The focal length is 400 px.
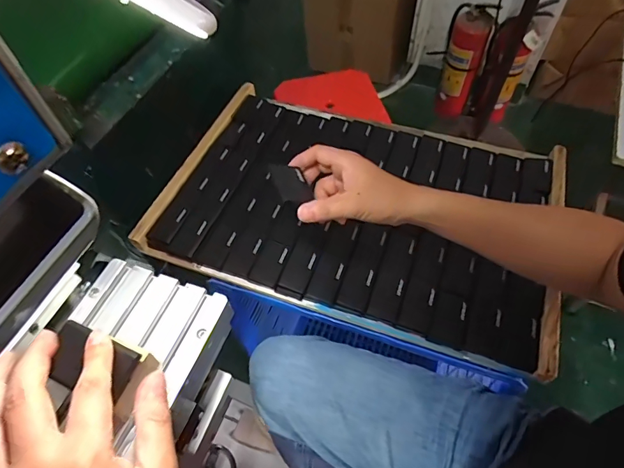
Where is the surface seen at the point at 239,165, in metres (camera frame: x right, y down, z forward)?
(-0.124, -0.117, 0.689)

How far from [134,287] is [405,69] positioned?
1.730m

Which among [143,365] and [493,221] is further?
[493,221]

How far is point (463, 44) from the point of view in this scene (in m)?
1.483

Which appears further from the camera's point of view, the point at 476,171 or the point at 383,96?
the point at 383,96

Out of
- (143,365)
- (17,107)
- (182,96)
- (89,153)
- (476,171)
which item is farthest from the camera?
(182,96)

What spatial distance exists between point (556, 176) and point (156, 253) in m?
0.639

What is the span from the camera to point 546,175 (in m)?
0.643

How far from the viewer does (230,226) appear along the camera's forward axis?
2.059ft

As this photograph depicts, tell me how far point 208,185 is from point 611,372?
1217mm

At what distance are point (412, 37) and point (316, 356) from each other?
1.549m

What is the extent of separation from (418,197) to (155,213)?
39.9 cm

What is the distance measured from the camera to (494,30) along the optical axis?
143.8 cm

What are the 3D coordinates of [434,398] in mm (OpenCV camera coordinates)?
(151, 202, 494)

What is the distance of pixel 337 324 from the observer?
0.566m

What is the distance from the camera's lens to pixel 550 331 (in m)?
0.506

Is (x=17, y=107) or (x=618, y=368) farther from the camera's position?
(x=618, y=368)

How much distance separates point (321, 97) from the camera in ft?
3.688

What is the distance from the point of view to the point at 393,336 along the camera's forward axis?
54.1cm

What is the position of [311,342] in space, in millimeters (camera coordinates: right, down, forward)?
(0, 144, 533)

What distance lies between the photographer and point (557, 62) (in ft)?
5.213

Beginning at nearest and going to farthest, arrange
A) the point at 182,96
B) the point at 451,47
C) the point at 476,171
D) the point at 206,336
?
the point at 206,336, the point at 476,171, the point at 182,96, the point at 451,47

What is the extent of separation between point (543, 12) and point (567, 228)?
1315 millimetres
